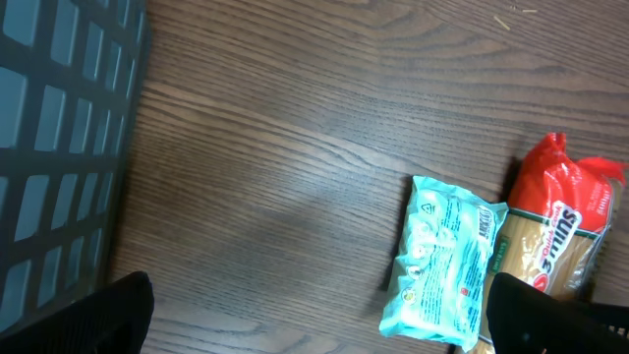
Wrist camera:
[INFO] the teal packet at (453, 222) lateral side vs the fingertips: right
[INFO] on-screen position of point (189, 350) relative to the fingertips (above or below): below
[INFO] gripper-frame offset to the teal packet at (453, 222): 4.3 inches right, 2.7 inches down, 5.5 inches forward
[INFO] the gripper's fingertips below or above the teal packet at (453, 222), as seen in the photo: below
